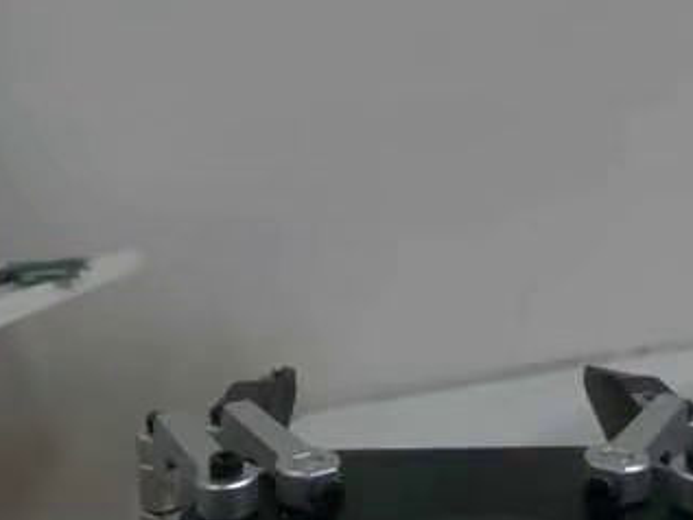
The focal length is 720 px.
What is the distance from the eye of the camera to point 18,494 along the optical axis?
0.886 metres

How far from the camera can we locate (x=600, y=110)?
2.118ft

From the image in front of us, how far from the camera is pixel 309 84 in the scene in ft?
2.316

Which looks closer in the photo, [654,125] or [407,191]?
[654,125]

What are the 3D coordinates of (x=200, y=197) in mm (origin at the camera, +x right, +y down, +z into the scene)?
(-150, -66, 758)

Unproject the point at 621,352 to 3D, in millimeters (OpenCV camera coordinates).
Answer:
(268, 90, 685)

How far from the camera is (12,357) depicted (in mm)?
850

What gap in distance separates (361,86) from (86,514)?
22.96 inches

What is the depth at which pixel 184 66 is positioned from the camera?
0.733 m

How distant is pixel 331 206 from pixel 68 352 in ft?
1.140

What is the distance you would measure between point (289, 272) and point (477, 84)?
269mm

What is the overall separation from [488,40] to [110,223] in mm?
439

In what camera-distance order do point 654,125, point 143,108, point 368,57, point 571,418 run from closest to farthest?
1. point 571,418
2. point 654,125
3. point 368,57
4. point 143,108

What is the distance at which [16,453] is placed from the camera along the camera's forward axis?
87.5 cm

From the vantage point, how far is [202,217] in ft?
2.497

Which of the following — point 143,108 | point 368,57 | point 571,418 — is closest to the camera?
point 571,418

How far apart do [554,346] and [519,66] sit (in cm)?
27.4

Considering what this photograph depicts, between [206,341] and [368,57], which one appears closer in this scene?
[368,57]

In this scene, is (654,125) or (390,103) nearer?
(654,125)

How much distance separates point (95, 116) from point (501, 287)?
1.499 ft

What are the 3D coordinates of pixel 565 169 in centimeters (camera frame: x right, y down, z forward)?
(20.9, -8.6, 66.5)

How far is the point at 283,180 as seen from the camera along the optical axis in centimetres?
73.3

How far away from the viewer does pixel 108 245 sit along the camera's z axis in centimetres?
79.3
